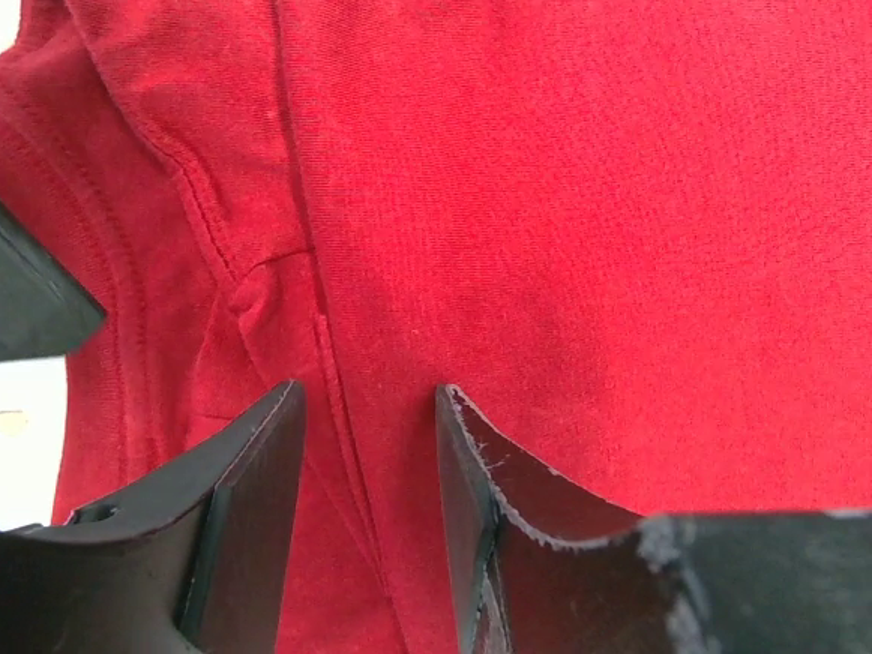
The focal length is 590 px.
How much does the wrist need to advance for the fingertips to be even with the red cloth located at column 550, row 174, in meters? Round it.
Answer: ~0.04m
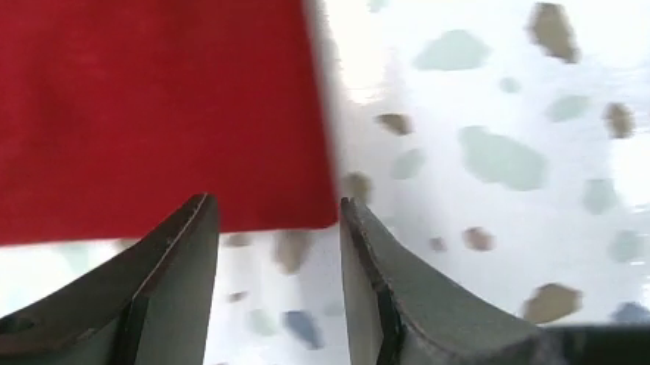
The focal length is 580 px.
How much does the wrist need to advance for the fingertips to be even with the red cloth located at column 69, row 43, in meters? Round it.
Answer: ~0.07m
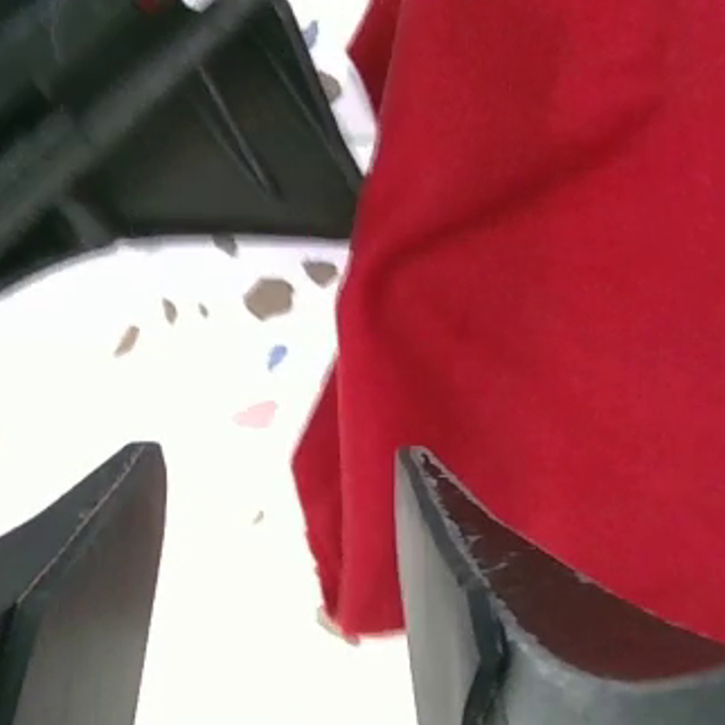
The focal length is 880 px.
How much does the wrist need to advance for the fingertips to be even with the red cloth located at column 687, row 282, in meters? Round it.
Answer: ~0.09m
